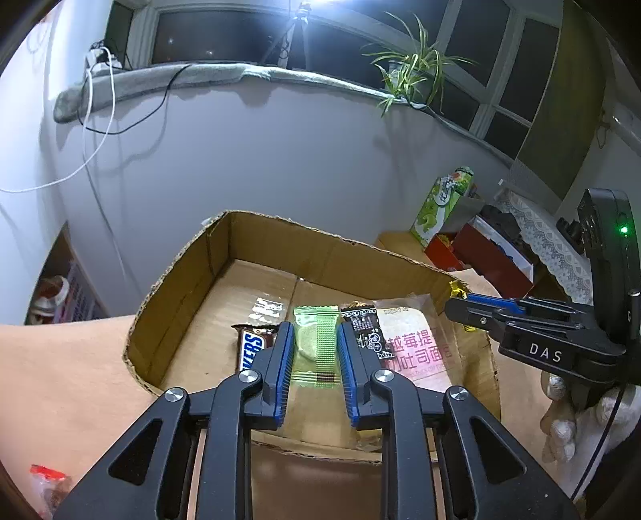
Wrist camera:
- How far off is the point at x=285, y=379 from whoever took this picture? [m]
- 0.084 m.
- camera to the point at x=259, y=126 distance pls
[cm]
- 45.0 cm.
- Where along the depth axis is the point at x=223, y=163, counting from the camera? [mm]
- 480 mm.
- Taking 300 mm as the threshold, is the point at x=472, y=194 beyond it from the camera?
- Yes.
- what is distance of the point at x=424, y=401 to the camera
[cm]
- 6.8 cm.
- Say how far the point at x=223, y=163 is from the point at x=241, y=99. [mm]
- 148 mm.
